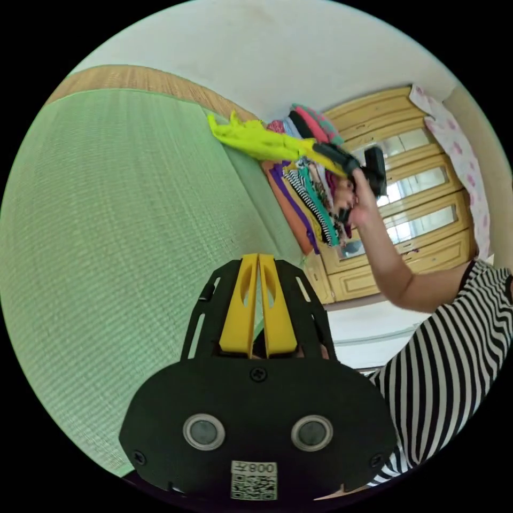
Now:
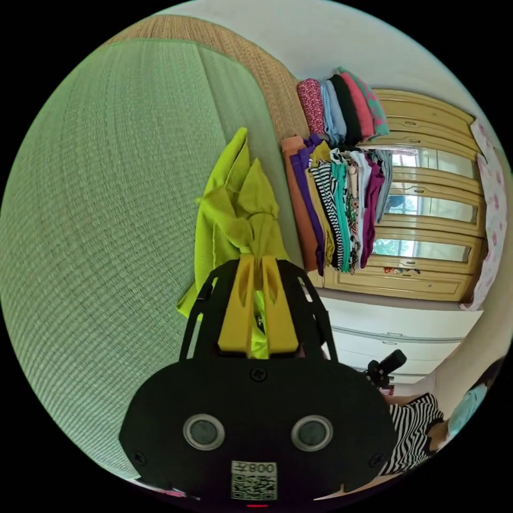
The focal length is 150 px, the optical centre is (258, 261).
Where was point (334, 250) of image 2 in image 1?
[321, 230]
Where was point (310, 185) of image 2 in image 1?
[287, 187]
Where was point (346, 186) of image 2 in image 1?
[311, 179]
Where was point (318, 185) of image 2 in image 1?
[292, 184]
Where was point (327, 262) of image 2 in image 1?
[318, 241]
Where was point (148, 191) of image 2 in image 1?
[198, 170]
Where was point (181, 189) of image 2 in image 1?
[212, 174]
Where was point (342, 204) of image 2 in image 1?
[313, 192]
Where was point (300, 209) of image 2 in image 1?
[285, 203]
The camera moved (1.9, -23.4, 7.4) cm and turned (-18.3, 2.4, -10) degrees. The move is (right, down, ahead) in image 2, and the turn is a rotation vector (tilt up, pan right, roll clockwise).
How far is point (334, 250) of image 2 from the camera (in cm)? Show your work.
In image 1: (321, 230)
Lens distortion: too large to triangulate
Depth ≈ 46.8 cm
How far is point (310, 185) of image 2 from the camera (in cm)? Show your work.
In image 1: (287, 187)
Lens distortion: too large to triangulate
Depth ≈ 36.5 cm
